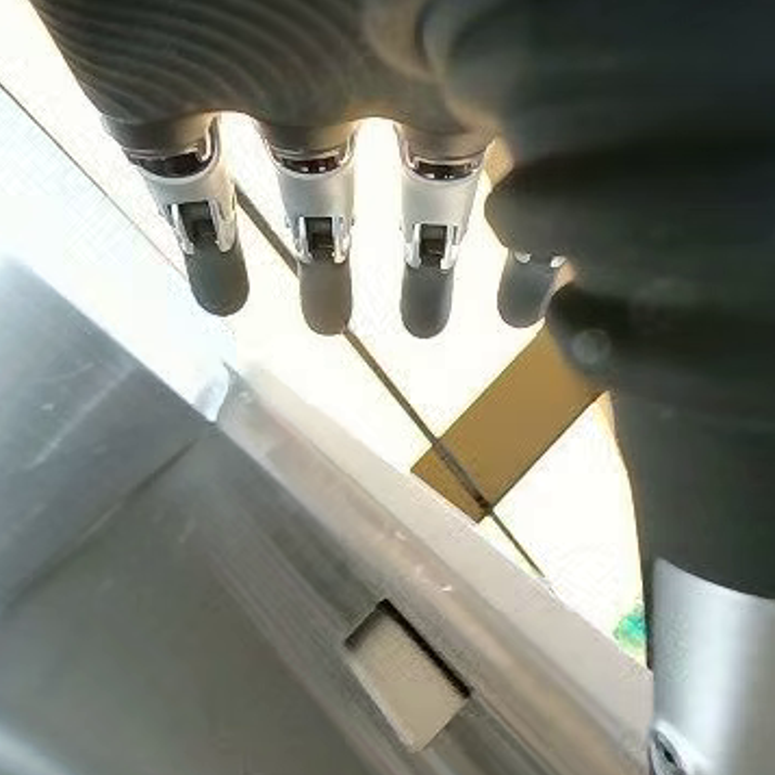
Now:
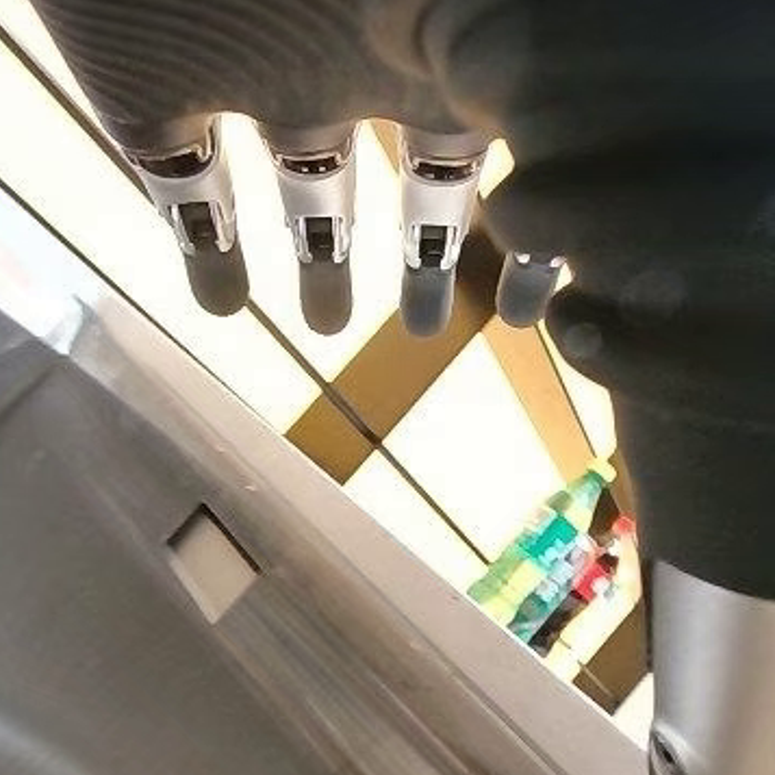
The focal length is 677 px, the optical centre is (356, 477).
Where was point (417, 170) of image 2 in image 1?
on the gripper
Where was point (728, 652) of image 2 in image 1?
on the gripper
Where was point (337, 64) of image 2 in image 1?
on the gripper
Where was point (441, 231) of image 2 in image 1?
on the gripper
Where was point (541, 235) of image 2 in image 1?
on the gripper
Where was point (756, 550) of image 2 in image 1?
on the gripper
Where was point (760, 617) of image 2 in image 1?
on the gripper
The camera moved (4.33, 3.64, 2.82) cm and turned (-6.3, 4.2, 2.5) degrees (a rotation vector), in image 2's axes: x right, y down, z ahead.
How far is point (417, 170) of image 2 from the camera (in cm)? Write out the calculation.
Same point in image 1: it moves with the camera, so can't triangulate
Depth by eye ≈ 13.9 cm
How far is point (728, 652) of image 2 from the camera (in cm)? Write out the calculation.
Same point in image 1: it moves with the camera, so can't triangulate
Depth by eye ≈ 6.9 cm
